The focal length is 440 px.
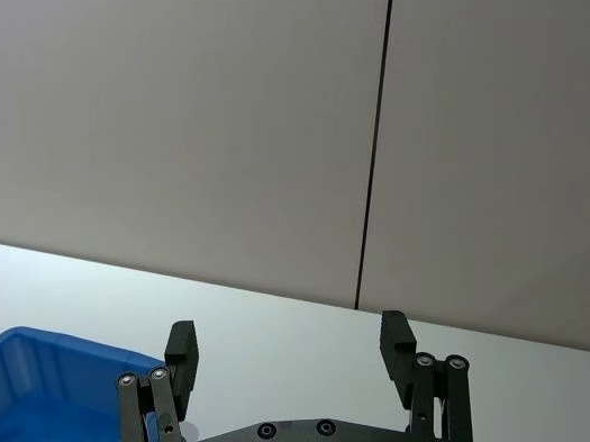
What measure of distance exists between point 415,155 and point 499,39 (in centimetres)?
13.4

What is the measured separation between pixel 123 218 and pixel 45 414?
0.288m

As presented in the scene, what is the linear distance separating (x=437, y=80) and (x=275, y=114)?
0.579 feet

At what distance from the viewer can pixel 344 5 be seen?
448mm

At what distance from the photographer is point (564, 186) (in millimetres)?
455

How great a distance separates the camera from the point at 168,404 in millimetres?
128

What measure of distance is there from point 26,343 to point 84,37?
366 mm

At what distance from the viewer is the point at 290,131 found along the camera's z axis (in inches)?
20.05

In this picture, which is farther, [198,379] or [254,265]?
[254,265]

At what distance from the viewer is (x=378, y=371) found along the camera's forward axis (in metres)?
0.467

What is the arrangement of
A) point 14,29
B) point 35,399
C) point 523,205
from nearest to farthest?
point 35,399
point 523,205
point 14,29

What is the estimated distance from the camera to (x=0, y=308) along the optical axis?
0.529 m

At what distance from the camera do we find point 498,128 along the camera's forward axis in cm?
45.2

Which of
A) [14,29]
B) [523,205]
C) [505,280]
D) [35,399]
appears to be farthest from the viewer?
[14,29]

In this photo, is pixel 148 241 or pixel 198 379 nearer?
pixel 198 379

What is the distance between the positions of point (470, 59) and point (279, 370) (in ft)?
1.203

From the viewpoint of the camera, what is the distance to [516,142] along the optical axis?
0.452 metres

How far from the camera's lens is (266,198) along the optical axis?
548 mm

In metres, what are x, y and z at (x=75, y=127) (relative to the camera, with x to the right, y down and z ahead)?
(-0.294, -0.126, 0.579)

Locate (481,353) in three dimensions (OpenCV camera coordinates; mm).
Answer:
(206, 147, 497)

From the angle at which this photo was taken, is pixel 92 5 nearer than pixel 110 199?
Yes

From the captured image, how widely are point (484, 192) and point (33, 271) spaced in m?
0.596

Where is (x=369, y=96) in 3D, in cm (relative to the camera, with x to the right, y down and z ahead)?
(7.9, -13.3, 47.4)
